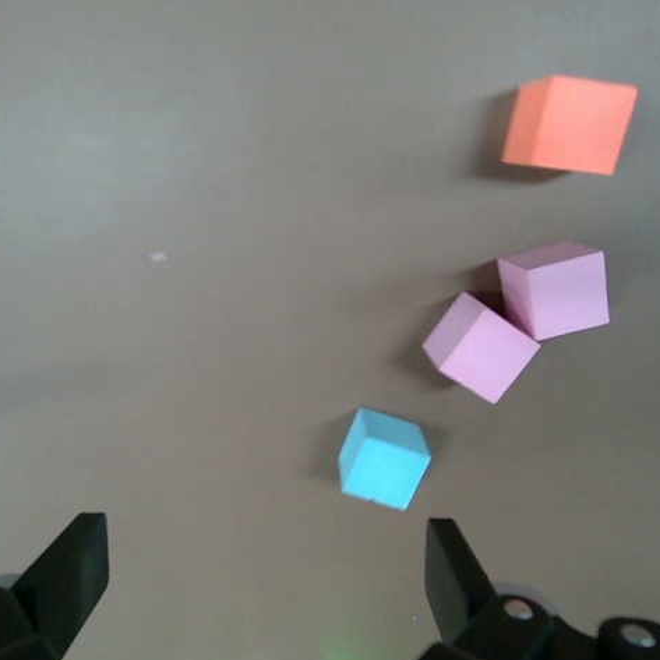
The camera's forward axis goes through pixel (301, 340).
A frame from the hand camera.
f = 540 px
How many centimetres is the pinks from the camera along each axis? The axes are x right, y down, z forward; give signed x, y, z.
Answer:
(14.5, 0.5, 43.8)
